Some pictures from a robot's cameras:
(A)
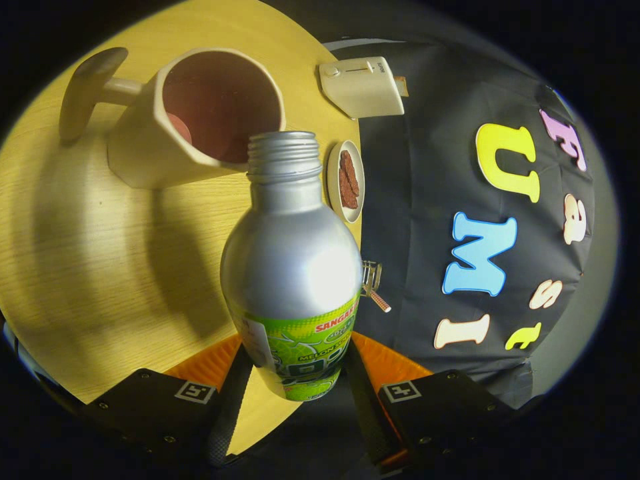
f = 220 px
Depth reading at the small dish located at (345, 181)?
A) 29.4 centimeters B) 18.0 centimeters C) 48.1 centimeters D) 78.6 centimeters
C)
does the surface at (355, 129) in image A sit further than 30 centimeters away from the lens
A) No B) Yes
B)
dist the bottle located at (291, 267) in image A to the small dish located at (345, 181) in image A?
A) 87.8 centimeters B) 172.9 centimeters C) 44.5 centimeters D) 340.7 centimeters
C)
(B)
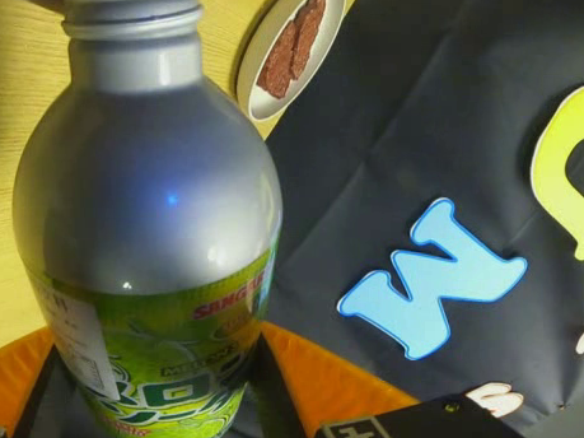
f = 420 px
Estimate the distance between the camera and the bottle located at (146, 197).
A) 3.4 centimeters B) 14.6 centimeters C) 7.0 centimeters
C)
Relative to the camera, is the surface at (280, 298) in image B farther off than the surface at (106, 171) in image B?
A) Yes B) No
A)
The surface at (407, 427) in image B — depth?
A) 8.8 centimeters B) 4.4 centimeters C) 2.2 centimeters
A)
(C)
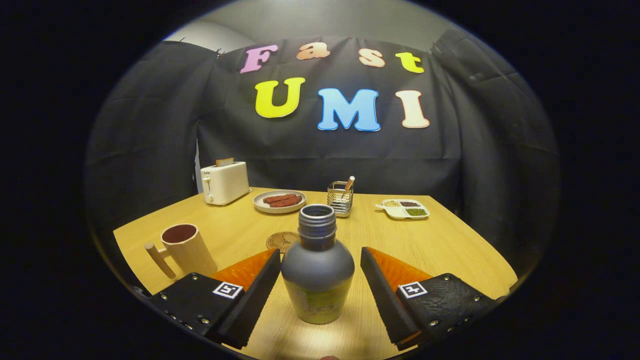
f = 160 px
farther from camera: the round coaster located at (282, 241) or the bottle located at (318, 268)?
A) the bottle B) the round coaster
B)
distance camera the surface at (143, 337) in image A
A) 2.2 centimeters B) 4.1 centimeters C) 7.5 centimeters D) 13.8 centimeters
D)
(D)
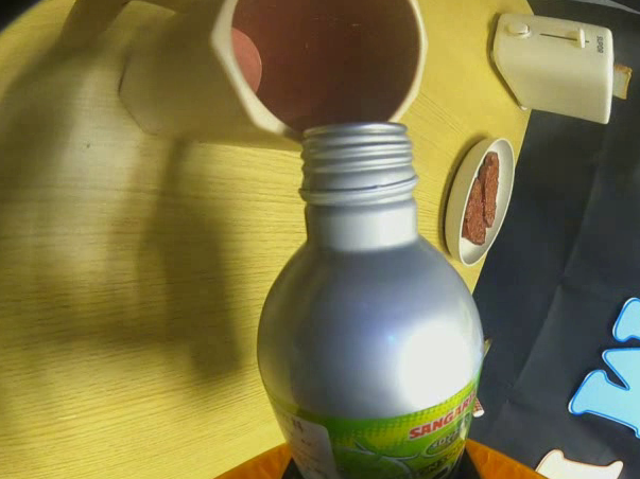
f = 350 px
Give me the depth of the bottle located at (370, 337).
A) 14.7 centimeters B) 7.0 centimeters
B)
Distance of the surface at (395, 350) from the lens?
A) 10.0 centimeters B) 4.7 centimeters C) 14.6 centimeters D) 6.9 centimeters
D)
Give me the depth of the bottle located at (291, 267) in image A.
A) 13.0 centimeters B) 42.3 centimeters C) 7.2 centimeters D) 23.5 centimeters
C)
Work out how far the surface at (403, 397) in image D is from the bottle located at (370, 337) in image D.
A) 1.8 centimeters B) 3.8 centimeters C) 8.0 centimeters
A)
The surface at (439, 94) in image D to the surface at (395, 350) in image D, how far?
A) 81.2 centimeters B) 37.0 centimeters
B)
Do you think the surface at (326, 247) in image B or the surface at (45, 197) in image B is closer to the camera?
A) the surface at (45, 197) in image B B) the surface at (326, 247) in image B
A)
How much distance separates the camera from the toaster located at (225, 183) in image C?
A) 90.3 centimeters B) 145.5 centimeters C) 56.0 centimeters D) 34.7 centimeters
C)
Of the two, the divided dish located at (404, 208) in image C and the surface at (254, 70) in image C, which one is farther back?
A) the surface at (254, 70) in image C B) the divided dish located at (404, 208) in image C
A)
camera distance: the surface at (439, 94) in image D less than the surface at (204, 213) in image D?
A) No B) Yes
A)
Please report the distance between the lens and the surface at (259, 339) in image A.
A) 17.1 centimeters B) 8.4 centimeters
B)
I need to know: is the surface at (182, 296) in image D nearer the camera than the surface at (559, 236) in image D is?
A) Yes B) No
A)
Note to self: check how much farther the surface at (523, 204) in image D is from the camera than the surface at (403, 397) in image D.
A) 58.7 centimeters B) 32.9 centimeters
A)
